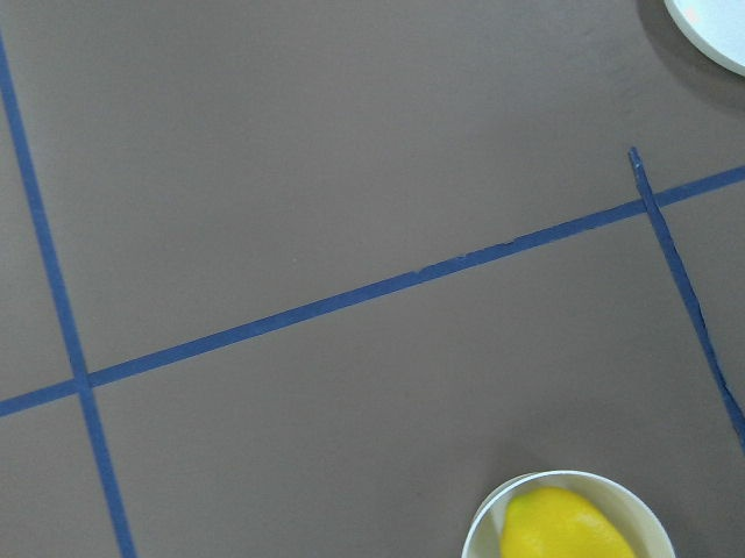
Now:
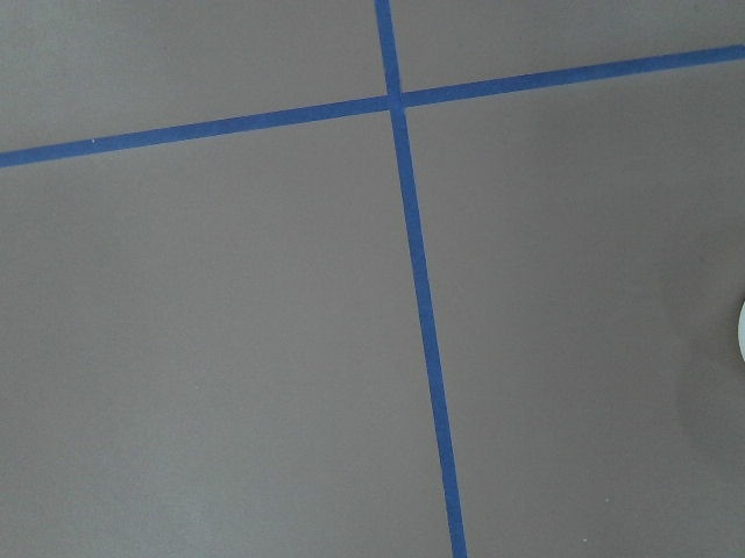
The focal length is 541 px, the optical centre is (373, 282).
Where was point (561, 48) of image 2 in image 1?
[237, 307]
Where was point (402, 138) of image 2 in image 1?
[93, 420]
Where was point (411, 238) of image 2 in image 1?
[114, 521]
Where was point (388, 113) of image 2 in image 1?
[77, 395]
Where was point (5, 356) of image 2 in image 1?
out of view
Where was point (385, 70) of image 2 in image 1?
[71, 356]
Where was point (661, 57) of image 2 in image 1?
[335, 299]
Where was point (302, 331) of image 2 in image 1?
out of view
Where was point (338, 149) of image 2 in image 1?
[32, 441]
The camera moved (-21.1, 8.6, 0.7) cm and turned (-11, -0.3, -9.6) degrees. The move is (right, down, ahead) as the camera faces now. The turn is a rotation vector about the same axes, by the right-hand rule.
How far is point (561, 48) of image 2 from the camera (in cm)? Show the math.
In image 1: (237, 307)
Lens distortion: small
With the camera's turn undone = (237, 307) rotated by (11, 0.3, 9.6) degrees = (245, 180)
Disparity in x = 245 - 561 = -316 px
Pixels from centre = 245 - 373 = -128 px
Depth = (focal length * move right - pixels from centre * move ahead) / disparity = (541 * (-21.1) - (-128) * 0.7) / (-316) = (-11415.1 - (-89.6)) / (-316) = -11325.5 / (-316) = 35.8 cm
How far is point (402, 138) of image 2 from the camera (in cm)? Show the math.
In image 1: (93, 420)
Lens distortion: small
With the camera's turn undone = (93, 420) rotated by (11, 0.3, 9.6) degrees = (92, 267)
Disparity in x = 92 - 402 = -310 px
Pixels from centre = 92 - 373 = -281 px
Depth = (focal length * move right - pixels from centre * move ahead) / disparity = (541 * (-21.1) - (-281) * 0.7) / (-310) = (-11415.1 - (-196.7)) / (-310) = -11218.4 / (-310) = 36.2 cm
